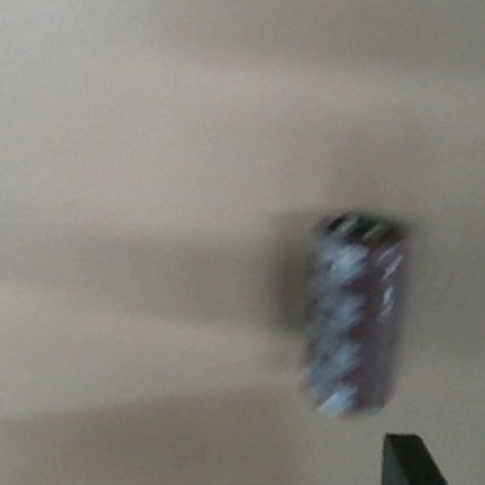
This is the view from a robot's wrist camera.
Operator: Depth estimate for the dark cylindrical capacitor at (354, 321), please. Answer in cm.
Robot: Approximately 24.0 cm.
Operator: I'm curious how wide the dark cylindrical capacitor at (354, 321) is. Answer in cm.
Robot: Approximately 3.0 cm.
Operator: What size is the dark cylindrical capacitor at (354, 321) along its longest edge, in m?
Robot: Approximately 0.068 m.
